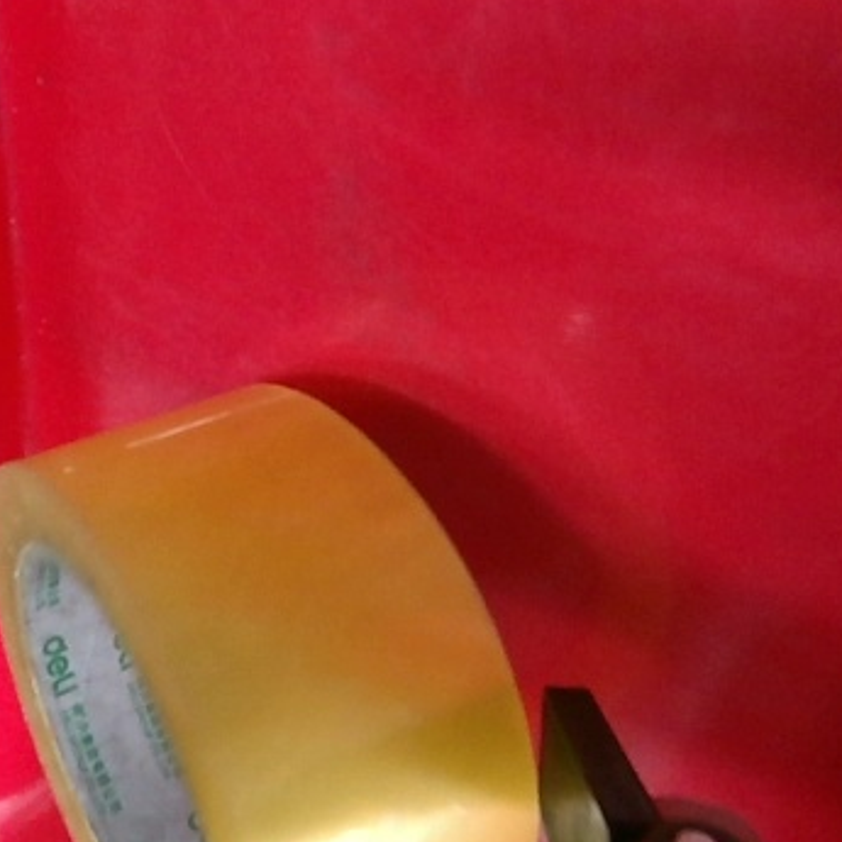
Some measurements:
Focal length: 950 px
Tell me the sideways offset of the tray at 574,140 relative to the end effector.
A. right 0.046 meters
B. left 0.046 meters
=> A
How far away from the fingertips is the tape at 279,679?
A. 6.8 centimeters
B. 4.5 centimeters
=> B
